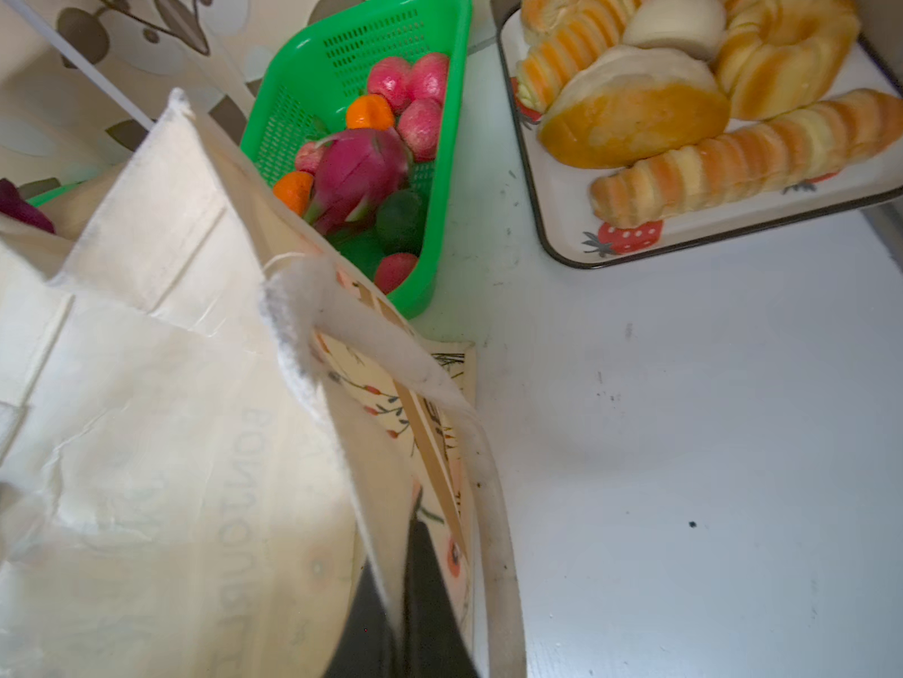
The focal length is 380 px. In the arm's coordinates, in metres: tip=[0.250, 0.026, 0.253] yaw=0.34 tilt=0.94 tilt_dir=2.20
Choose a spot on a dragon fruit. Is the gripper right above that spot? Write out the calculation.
Dragon fruit: at (359, 170)
Where the gripper would land: (510, 519)
Offset right in the image ~ -0.100 m
Offset up in the image ~ 0.297 m
Image right, in the arm's axes = (cos(yaw), sin(yaw)) = (cos(0.34), sin(0.34)) = (0.943, 0.333)
Image up, in the arm's axes = (-sin(yaw), cos(yaw)) = (-0.333, 0.943)
Move = offset right * image right + offset up * image up = -0.100 * (0.943, 0.333) + 0.297 * (-0.333, 0.943) = (-0.193, 0.247) m
New position = tip + move = (0.250, 0.026) + (-0.193, 0.247) = (0.057, 0.273) m
Length of the move = sqrt((-0.193)**2 + 0.247**2) = 0.313 m
Lined up (within 0.02 m)? 0.313 >= 0.02, so no
